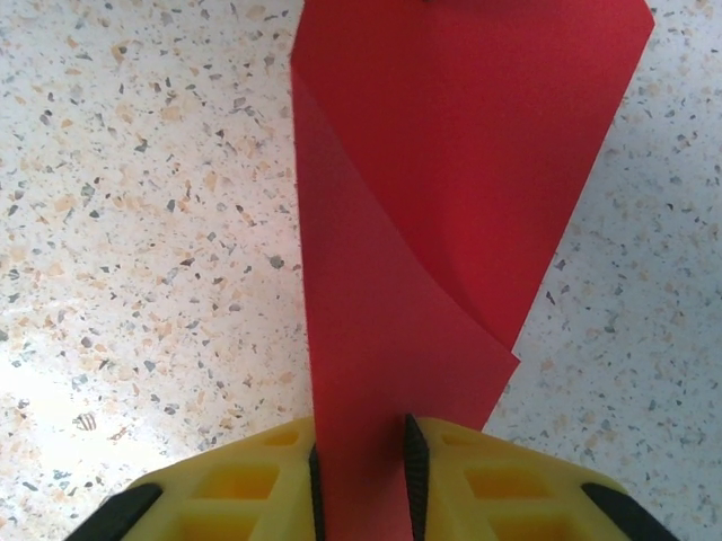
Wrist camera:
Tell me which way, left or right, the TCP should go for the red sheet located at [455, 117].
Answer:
I'm going with right.
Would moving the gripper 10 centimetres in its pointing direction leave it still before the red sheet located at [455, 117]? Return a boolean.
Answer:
false
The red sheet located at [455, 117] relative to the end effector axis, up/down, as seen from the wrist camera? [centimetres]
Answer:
Move 5.7 centimetres up.
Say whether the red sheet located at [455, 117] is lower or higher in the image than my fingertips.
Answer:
In the image, the red sheet located at [455, 117] appears higher than the fingertips.
